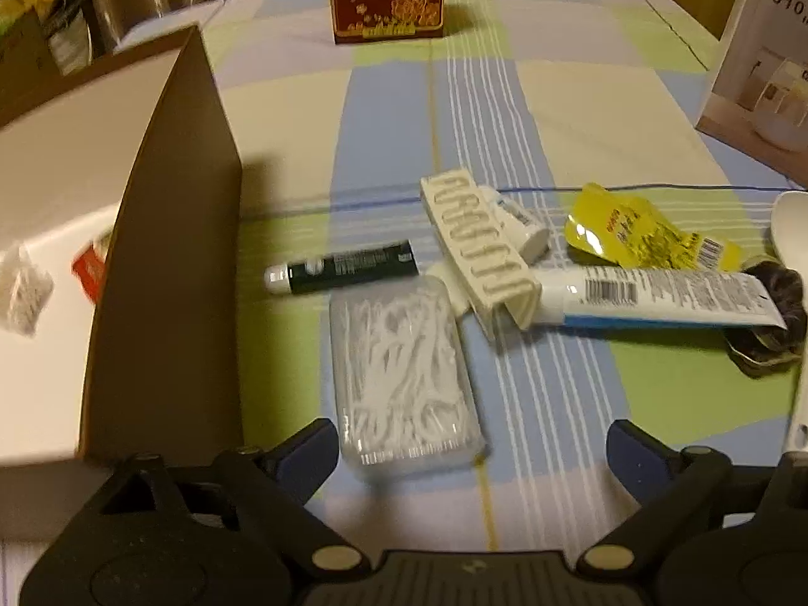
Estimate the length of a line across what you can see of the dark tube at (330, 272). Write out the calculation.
Actual span ~ 7.9 cm
Endpoints: (265, 284), (414, 257)
Apparent span = sqrt((414 - 265)**2 + (284 - 257)**2) = 151 px
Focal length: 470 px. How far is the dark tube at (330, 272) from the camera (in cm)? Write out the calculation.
Depth = focal length * actual span / apparent span = 470 * 7.9 / 151 = 24.6 cm
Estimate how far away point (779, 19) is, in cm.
21.9
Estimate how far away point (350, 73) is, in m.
0.34
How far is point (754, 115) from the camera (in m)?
0.29
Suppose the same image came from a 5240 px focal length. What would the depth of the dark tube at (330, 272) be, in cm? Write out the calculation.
Depth = focal length * actual span / apparent span = 5240 * 7.9 / 151 = 274.1 cm
